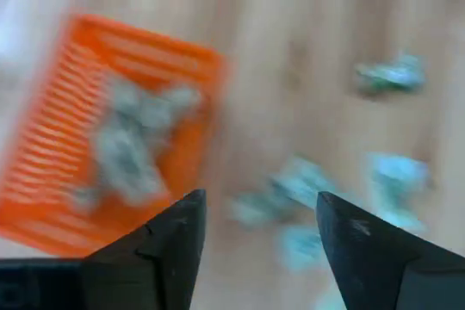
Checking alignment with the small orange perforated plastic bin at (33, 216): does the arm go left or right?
left
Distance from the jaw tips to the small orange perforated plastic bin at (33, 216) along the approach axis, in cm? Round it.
7 centimetres
